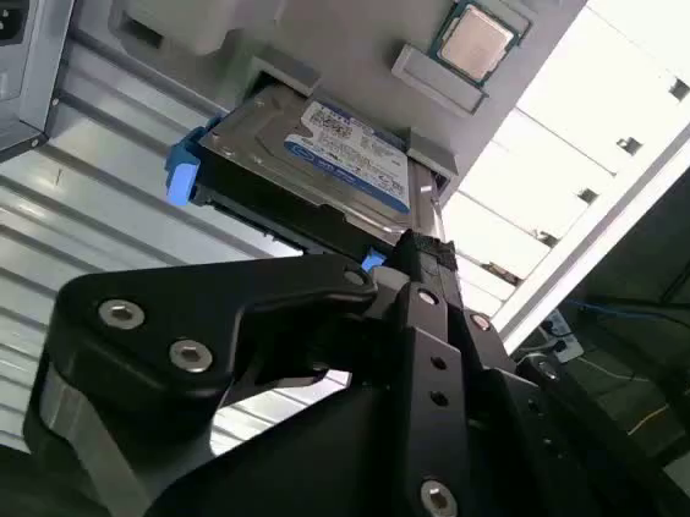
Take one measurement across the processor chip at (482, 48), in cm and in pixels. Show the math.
Physical size ≈ 3.4 cm
Edge pixels: (449, 27), (501, 60)
Size in pixels = √((501 − 449)² + (60 − 27)²) = 62 px
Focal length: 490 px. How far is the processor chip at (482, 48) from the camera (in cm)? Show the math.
Depth = focal length × physical size ÷ size in pixels = 490 × 3.4 ÷ 62 = 26.9 cm
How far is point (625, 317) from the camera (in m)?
1.339
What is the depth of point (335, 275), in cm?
11.0
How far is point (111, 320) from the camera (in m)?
0.071
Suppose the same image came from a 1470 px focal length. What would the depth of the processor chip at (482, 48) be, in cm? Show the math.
Depth = focal length × physical size ÷ size in pixels = 1470 × 3.4 ÷ 62 = 80.6 cm
